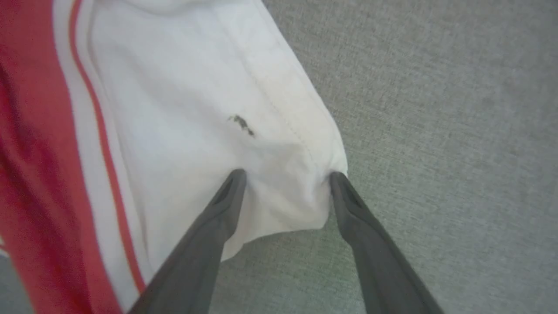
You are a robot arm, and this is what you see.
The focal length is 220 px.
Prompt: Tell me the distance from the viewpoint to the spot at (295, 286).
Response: Depth: 0.102 m.

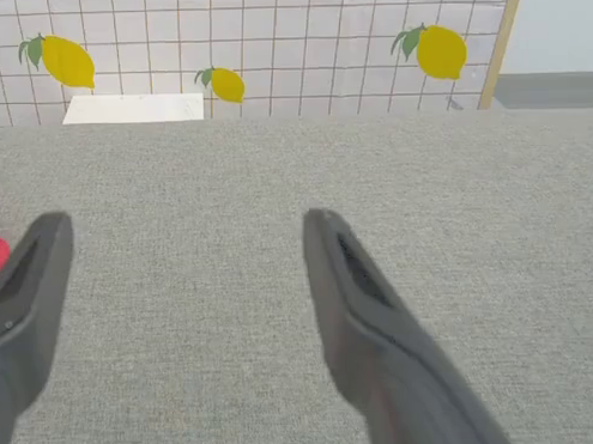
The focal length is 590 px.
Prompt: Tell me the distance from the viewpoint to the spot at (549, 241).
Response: Depth: 0.337 m.

